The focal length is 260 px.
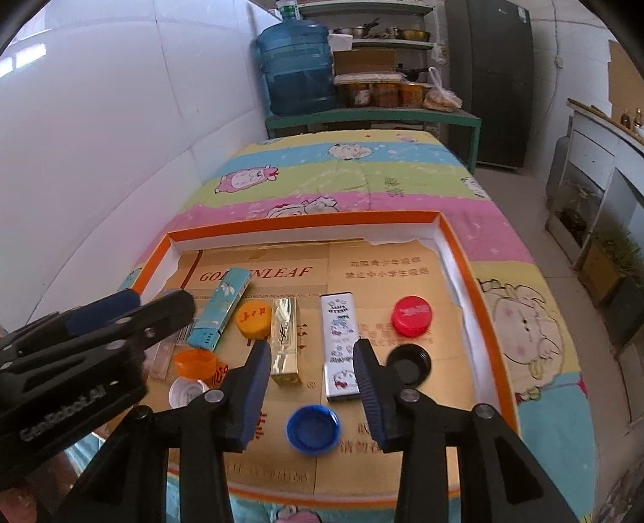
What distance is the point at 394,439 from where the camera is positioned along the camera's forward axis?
0.059 metres

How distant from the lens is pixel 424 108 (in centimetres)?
80.9

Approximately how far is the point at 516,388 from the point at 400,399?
0.134 m

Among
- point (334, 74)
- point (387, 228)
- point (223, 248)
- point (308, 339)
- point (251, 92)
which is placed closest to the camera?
point (308, 339)

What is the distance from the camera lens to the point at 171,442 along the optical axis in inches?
2.12

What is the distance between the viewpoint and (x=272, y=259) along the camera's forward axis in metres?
0.251

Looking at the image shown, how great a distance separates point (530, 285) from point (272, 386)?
9.81 inches

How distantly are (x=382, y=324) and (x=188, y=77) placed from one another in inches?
22.64

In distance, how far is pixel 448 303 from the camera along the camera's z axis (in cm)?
18.7

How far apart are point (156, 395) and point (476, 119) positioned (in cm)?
111.6

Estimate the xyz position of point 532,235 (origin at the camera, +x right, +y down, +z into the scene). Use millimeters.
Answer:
(1114, -164, 1024)

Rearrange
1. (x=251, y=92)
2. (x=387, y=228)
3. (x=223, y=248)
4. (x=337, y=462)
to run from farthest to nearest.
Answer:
(x=251, y=92), (x=223, y=248), (x=387, y=228), (x=337, y=462)

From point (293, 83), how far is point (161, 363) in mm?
973

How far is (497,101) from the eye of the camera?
1273 millimetres

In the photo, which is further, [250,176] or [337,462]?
[250,176]

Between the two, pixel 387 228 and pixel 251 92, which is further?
pixel 251 92

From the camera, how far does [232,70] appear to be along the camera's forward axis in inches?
22.08

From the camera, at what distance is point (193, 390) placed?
14.8 centimetres

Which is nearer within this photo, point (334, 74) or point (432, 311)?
point (432, 311)

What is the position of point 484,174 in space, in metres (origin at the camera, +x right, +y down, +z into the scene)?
(1.194, -0.661, 1.555)

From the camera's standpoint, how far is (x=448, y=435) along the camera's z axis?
0.059 m

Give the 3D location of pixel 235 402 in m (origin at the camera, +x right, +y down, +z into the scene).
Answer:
(-0.027, 0.044, 0.070)

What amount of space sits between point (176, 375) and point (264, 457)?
0.096 meters
